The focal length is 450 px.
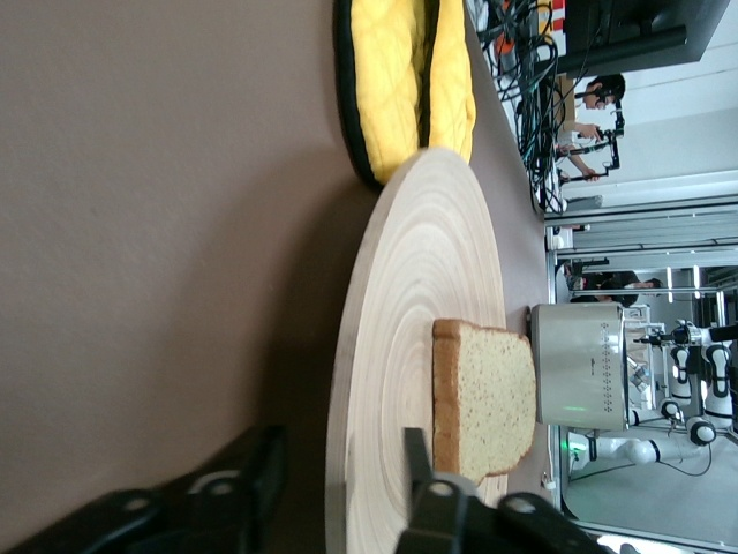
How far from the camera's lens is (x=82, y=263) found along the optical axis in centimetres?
10.5

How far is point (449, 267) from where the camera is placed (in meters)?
0.305

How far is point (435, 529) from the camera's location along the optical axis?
9.4cm

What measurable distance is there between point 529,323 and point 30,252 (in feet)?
3.124

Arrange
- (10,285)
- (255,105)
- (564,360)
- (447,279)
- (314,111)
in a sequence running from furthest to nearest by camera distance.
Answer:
(564,360) → (447,279) → (314,111) → (255,105) → (10,285)

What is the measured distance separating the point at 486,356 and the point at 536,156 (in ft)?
3.148

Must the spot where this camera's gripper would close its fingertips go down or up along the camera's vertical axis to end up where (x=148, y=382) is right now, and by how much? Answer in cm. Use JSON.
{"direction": "up", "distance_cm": 3.5}

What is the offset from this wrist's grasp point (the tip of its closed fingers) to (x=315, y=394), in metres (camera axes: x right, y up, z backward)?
(-0.014, 0.014, -0.028)

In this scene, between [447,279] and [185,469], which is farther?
[447,279]

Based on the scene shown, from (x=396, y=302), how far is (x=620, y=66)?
1076 millimetres

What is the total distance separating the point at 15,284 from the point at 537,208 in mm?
1303

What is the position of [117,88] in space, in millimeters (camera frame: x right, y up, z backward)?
(-66, 50, -114)

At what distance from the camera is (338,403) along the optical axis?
0.462ft

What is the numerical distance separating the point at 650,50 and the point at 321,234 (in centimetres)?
107.2

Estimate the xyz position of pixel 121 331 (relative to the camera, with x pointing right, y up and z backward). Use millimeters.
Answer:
(-64, -13, -113)

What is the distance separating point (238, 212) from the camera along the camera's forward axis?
154 mm

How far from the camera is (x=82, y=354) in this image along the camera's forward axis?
0.341 feet

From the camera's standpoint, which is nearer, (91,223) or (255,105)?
(91,223)

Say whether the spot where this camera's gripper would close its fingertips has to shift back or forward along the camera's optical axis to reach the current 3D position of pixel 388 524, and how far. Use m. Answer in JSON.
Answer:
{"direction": "forward", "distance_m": 0.057}

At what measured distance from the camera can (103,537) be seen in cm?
9.6

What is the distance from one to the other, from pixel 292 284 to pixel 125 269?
7.3cm

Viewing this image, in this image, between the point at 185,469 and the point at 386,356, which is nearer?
the point at 185,469

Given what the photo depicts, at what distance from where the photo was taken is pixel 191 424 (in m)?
0.132

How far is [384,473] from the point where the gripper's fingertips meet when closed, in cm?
6.8

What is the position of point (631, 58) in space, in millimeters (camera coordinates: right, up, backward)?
(566, 490, -969)

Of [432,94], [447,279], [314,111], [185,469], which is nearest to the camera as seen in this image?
[185,469]

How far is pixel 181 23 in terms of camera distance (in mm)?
134
